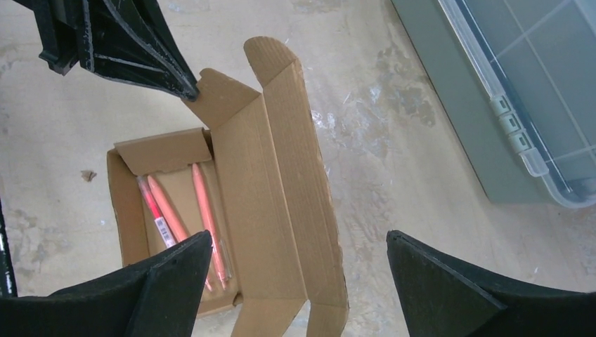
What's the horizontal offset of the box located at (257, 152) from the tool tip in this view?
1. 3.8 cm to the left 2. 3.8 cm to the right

1

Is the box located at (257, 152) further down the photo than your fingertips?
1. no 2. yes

1

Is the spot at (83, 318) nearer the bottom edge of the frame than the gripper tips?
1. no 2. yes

2

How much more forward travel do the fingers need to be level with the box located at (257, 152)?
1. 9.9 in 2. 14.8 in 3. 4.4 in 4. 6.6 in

3

